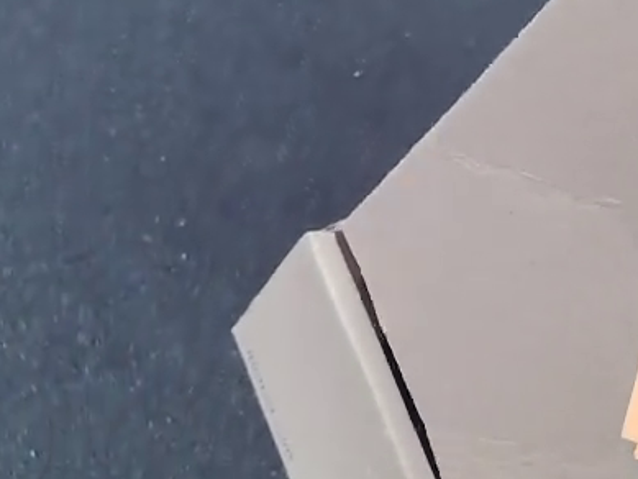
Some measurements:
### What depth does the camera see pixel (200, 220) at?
27.6 centimeters

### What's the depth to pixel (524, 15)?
34.4 centimeters

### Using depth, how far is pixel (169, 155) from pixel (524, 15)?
15.6 centimeters

